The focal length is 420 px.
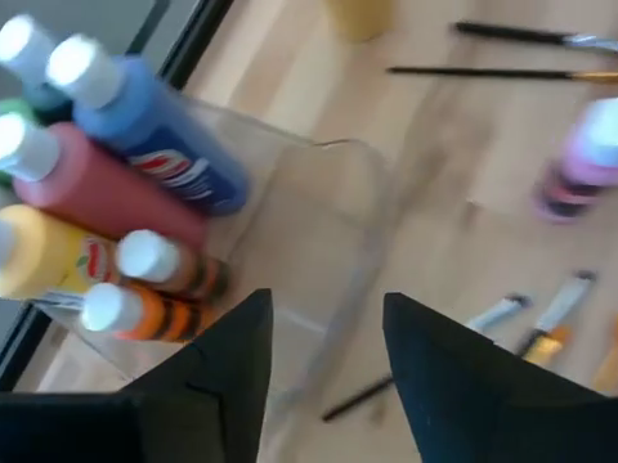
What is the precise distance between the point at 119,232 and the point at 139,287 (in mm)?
38

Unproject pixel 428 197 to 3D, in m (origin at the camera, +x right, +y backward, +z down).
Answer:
(0.085, -0.303, -0.024)

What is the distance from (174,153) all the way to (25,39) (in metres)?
0.093

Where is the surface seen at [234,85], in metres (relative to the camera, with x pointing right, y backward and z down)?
(-0.068, -0.378, -0.133)

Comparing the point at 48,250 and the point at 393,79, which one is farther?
the point at 393,79

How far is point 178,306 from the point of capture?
27.1 cm

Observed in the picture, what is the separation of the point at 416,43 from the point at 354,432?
0.977 ft

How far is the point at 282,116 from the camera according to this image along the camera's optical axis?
354 millimetres

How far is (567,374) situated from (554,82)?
0.199 metres

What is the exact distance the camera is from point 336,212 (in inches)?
12.48

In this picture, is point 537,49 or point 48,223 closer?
point 48,223

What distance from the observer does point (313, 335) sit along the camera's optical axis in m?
0.295

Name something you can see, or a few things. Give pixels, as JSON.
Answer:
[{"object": "clear plastic box", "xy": [328, 193]}]

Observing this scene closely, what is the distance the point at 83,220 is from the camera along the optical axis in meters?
0.229

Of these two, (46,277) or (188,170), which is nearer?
(46,277)

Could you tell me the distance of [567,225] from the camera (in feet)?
0.900

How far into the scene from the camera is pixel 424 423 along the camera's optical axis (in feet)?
0.270

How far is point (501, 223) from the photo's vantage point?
11.23 inches
